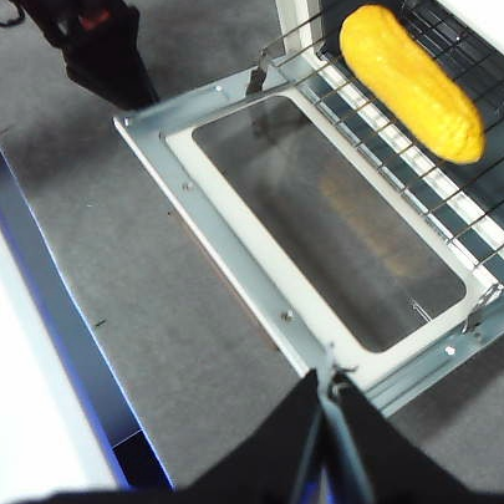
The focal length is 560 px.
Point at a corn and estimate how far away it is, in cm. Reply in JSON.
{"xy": [411, 82], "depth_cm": 35.2}
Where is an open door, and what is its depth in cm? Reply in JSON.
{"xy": [230, 245], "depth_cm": 34.6}
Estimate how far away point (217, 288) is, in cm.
42.8
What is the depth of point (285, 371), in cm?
40.0
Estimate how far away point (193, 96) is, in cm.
41.9
